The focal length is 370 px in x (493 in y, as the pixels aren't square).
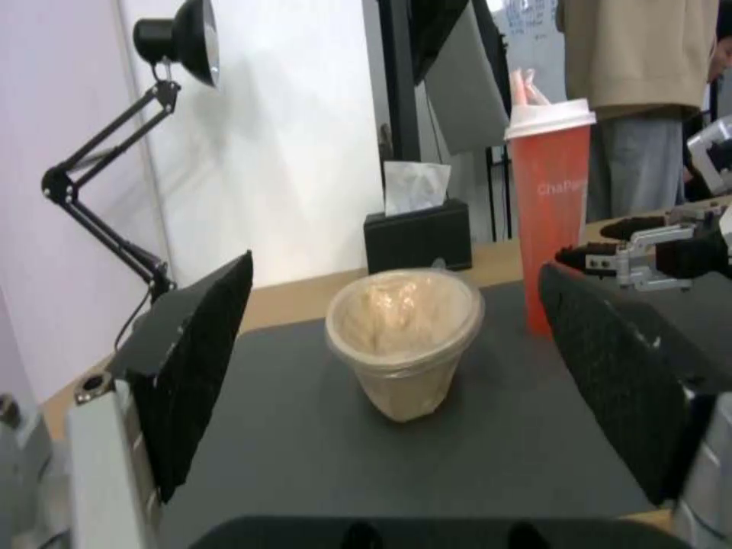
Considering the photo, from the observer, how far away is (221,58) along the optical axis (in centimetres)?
80.2

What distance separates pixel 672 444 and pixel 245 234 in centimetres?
85.7

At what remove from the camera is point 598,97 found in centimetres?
109.0

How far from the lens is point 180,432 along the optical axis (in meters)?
0.089

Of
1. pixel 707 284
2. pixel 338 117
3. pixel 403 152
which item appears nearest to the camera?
pixel 707 284

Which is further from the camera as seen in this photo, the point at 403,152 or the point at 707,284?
the point at 403,152

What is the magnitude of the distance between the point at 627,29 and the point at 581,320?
4.159 feet

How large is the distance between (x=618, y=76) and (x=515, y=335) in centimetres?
96.2

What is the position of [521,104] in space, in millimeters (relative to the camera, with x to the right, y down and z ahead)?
(164, -136, 383)

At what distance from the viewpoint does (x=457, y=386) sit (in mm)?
368

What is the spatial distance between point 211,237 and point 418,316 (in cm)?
61.4

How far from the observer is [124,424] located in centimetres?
7.1

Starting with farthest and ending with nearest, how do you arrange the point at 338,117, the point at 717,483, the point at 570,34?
the point at 570,34 → the point at 338,117 → the point at 717,483

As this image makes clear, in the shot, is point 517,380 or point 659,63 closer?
point 517,380

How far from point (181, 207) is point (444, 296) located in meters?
0.695

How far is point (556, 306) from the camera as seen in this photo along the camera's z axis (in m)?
0.116

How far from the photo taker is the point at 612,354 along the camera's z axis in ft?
0.305

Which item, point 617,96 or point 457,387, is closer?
point 457,387

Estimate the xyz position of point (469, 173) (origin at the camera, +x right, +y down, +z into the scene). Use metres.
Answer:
(0.791, -0.593, 2.775)

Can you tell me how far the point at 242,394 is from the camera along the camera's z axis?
0.437m

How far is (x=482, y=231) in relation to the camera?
285.4 cm

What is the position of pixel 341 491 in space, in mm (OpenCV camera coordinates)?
(-17, 122, 284)

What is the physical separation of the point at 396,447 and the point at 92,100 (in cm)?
91.3
